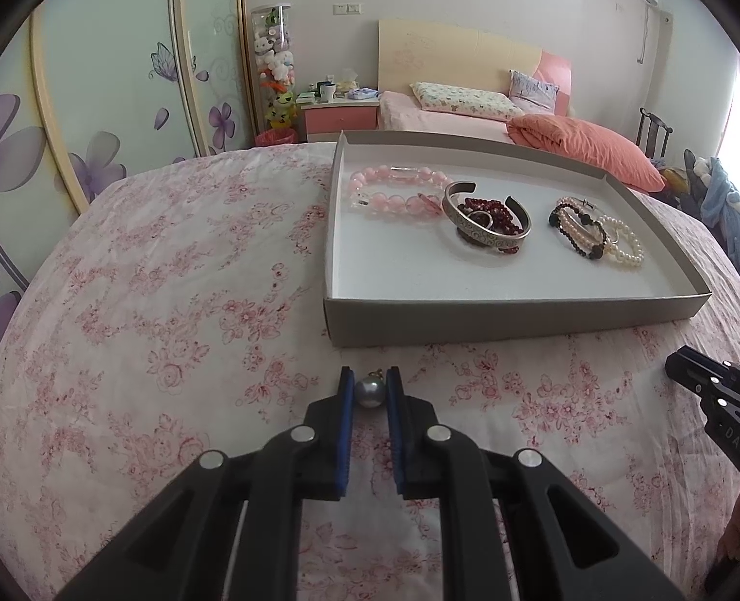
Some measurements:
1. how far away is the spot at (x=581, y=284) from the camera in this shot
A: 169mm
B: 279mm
A
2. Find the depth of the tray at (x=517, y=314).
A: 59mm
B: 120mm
B
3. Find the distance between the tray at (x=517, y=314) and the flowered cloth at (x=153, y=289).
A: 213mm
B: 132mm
A
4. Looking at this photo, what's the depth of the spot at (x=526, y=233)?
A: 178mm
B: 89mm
A
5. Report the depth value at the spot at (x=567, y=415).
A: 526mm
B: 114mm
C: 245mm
B
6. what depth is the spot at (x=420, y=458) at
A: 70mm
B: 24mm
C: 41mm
A
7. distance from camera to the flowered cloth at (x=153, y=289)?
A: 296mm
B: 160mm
B
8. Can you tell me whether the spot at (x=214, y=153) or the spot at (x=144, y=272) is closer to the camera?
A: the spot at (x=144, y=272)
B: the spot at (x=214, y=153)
A
